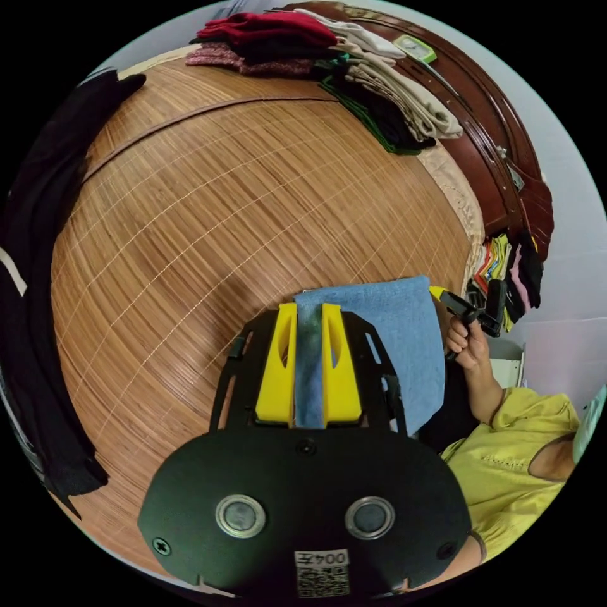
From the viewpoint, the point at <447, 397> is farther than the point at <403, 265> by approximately 0.061 metres.
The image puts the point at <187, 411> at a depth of 0.182 metres.
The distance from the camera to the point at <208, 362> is 0.202 metres.
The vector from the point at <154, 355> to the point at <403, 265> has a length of 0.479 metres.
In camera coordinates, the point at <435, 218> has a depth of 0.479 metres.
